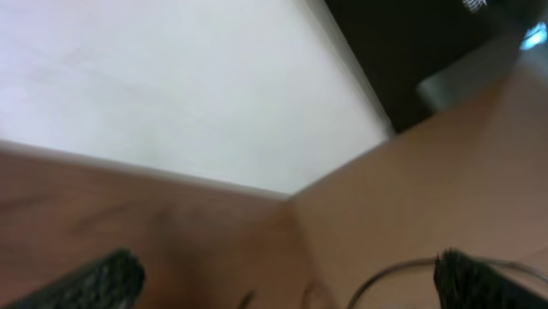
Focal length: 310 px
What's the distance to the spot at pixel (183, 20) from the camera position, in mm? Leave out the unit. 323
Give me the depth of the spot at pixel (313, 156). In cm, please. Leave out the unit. 79.6
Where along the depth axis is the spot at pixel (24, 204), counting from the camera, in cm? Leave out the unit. 35.6
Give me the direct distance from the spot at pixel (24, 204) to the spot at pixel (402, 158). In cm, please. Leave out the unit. 75.7
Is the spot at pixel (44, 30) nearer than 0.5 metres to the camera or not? Yes
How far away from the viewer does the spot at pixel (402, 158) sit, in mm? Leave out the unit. 796
